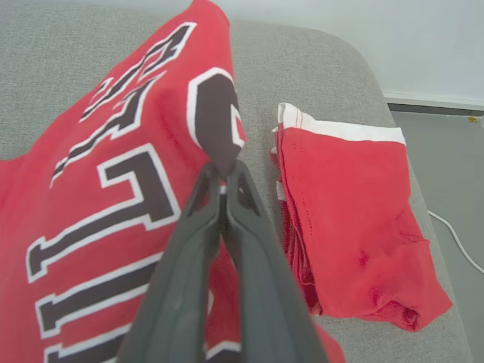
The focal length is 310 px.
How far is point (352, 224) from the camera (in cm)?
23.1
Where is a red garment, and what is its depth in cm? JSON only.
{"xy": [357, 252], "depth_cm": 22.0}
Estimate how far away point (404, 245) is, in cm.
24.3
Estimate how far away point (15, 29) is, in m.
0.289
